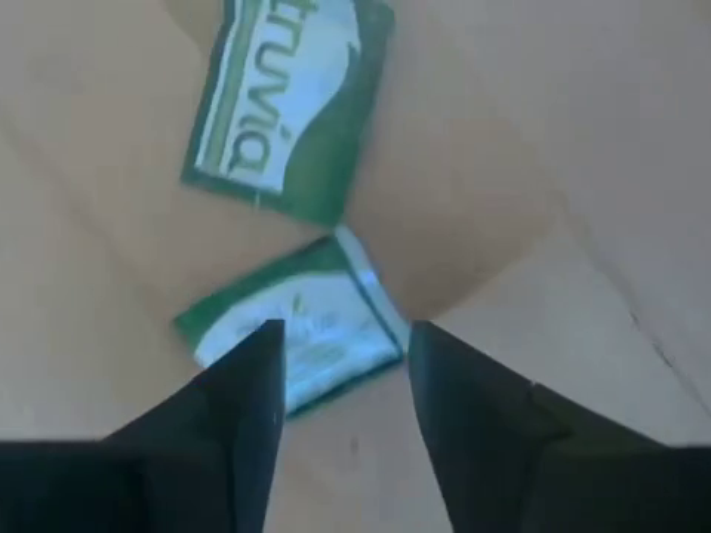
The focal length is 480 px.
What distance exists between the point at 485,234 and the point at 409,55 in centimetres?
4.8

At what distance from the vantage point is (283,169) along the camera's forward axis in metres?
0.12

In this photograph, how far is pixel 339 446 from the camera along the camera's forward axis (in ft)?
0.44

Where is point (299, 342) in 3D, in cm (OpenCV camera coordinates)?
(-1.5, 2.0, 12.6)

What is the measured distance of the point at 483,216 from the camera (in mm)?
125

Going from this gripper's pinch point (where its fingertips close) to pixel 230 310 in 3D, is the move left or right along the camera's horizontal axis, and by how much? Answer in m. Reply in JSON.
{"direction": "left", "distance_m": 0.032}

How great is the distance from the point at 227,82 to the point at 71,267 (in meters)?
0.06

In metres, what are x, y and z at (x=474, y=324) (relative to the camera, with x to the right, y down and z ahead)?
(0.031, 0.015, 0.131)

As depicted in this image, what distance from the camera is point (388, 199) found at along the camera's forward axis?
0.12 meters

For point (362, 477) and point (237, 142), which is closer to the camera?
point (237, 142)

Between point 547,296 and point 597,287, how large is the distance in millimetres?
13

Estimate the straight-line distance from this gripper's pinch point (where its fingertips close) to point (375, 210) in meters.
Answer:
0.04

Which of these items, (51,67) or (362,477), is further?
(362,477)

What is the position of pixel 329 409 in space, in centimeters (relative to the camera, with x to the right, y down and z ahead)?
(-0.7, 4.0, 13.3)

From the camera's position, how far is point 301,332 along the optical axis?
0.410ft

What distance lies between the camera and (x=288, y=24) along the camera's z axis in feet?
0.36

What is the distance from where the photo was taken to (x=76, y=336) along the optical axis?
0.12 metres

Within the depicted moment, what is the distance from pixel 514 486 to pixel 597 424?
13mm

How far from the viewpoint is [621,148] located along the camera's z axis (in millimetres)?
124

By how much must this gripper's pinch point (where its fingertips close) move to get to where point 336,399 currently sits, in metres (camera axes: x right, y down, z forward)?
(-0.005, 0.018, 0.022)

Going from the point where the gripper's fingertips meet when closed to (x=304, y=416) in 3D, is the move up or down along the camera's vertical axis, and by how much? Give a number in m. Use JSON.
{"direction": "down", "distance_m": 0.023}

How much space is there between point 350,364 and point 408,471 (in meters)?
0.04

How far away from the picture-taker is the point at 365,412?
0.438 feet

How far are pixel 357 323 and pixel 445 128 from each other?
54mm
